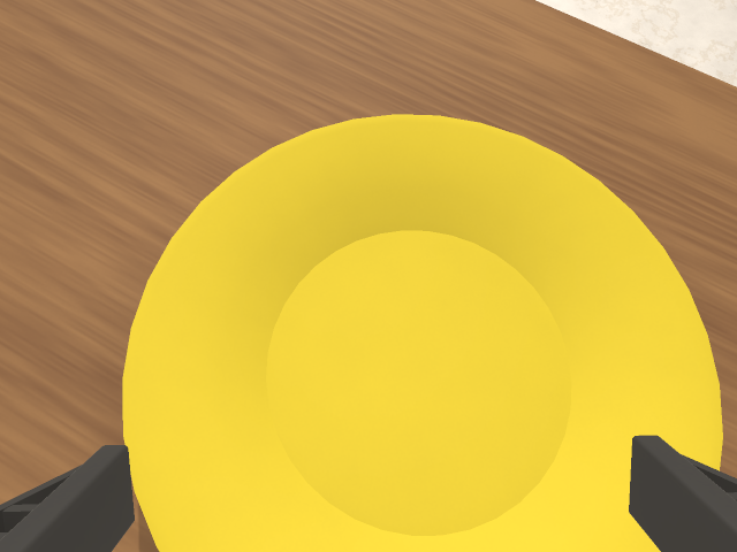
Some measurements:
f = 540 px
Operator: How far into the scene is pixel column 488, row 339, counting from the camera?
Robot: Approx. 16cm.
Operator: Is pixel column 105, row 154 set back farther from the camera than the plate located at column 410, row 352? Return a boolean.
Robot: True
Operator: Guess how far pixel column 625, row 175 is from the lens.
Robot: Approx. 19cm.
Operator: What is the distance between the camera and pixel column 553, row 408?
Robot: Approx. 15cm.
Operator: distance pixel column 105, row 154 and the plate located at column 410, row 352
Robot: Approx. 12cm.
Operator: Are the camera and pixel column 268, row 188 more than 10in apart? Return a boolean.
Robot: False
